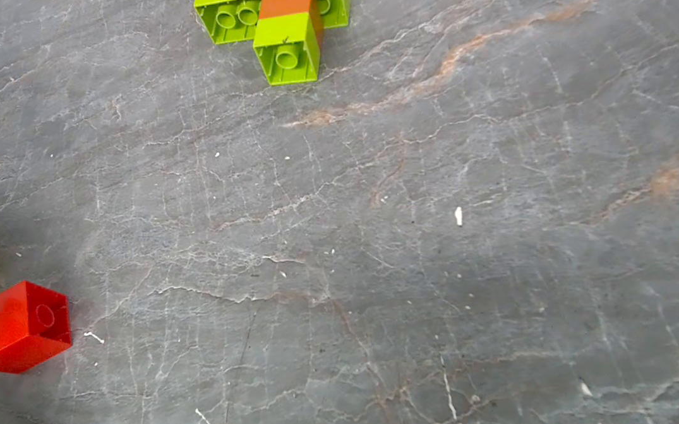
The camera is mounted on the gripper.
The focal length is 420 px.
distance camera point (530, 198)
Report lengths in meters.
Somewhere near 0.211 m.
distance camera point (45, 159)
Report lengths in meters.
Somewhere near 0.287 m.
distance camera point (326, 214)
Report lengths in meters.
Somewhere near 0.228 m.
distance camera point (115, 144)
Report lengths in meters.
Somewhere near 0.280 m.
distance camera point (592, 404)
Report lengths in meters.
Somewhere near 0.174 m.
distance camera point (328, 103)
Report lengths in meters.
Somewhere near 0.257 m.
